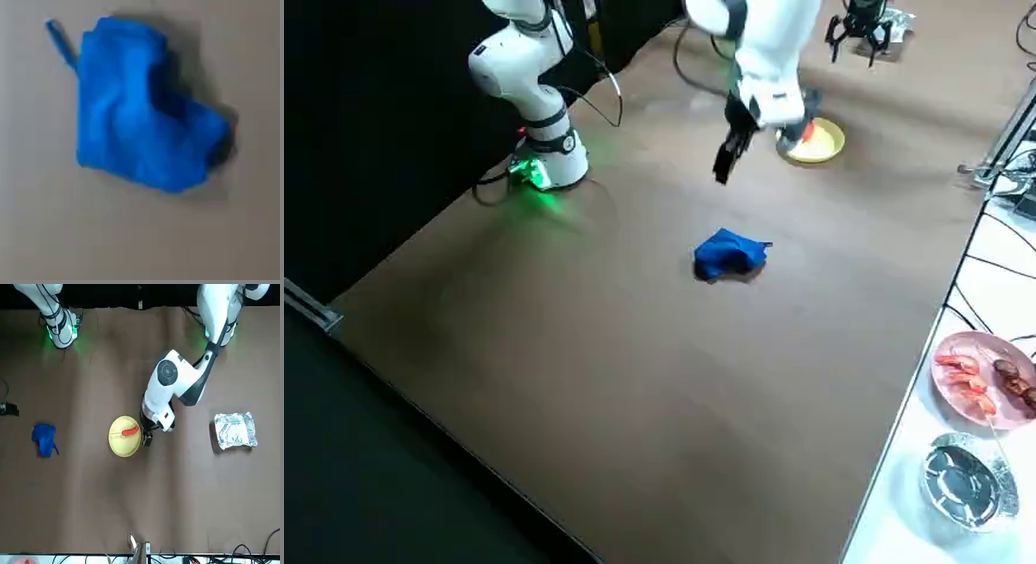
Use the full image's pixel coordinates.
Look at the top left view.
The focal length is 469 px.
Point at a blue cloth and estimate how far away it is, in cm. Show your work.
Pixel: (140, 118)
Opposite edges: (125, 18), (165, 190)
Size in pixels = sqrt((165 - 125)^2 + (190 - 18)^2) = 177 px
Physical size ≈ 15.2 cm
Depth = focal length * physical size / size in pixels = 469 * 15.2 / 177 = 40.3 cm
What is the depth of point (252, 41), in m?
0.40
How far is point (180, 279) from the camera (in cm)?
48.4
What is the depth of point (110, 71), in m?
0.38
